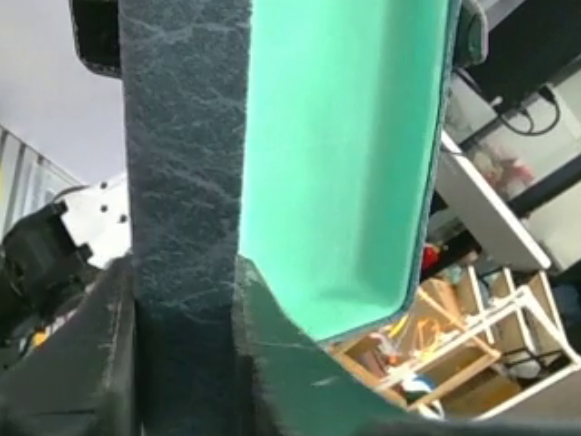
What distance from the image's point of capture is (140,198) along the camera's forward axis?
108mm

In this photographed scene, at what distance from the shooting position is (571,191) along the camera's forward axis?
450.7 cm

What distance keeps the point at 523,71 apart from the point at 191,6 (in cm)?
100.3

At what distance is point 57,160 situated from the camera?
0.938 meters

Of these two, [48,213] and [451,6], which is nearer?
[451,6]

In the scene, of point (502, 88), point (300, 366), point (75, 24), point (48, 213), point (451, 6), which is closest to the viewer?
point (300, 366)

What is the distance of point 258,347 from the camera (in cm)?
10.0

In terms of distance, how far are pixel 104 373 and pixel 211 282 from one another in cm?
3.4

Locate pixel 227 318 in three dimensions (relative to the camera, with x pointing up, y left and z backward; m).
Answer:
(-0.017, 0.011, -0.119)

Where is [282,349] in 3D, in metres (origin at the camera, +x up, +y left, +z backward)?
(-0.018, 0.001, -0.099)

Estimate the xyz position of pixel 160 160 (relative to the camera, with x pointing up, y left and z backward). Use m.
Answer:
(0.009, 0.020, -0.106)

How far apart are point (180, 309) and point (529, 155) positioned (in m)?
4.833

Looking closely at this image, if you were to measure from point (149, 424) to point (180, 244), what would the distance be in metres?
0.036

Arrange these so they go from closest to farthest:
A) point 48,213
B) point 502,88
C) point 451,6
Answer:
1. point 451,6
2. point 48,213
3. point 502,88

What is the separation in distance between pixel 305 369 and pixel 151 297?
0.034m

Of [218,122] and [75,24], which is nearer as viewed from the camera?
[218,122]

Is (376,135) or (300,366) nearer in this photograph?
(300,366)

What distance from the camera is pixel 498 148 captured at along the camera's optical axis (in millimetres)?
4771

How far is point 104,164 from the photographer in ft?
3.143

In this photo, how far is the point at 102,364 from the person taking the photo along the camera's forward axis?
87mm

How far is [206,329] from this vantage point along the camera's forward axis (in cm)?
11.9

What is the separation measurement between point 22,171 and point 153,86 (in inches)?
32.92

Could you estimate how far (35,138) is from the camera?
0.908 meters
